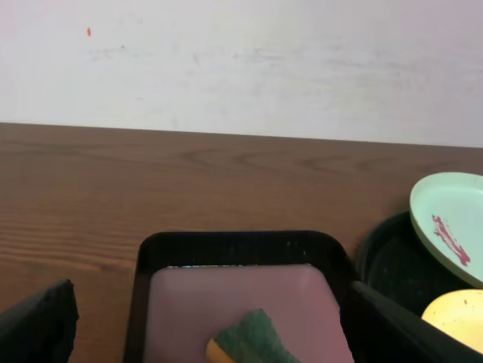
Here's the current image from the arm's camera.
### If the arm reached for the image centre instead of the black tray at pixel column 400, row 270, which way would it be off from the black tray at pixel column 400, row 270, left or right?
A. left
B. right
A. left

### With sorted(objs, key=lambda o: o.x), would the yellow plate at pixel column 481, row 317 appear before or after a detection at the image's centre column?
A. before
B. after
B. after

